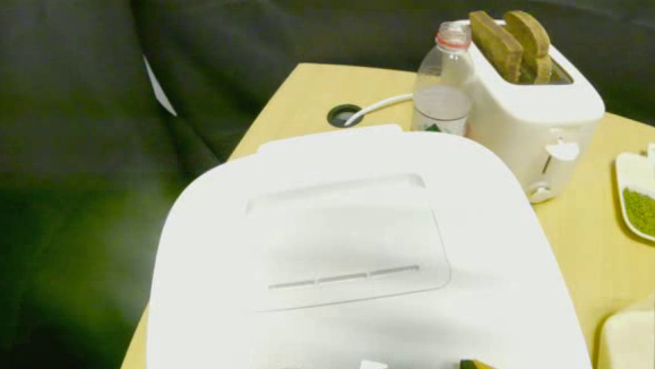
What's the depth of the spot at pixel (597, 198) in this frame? 1.06 metres
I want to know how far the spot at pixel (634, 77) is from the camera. 1.29 metres
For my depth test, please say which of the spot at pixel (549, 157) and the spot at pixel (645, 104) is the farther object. the spot at pixel (645, 104)
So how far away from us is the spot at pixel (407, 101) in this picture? 1.48 metres
